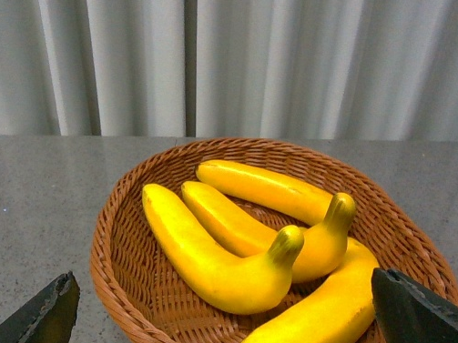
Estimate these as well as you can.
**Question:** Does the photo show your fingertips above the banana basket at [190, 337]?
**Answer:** Yes.

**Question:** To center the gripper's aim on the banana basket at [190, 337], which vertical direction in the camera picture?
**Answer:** Down.

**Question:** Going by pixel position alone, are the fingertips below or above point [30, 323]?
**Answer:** Above.

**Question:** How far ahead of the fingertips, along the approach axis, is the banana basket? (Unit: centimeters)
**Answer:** Approximately 10.3 centimetres.

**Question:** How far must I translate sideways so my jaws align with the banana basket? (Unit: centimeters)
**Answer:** Left 0.4 centimetres.

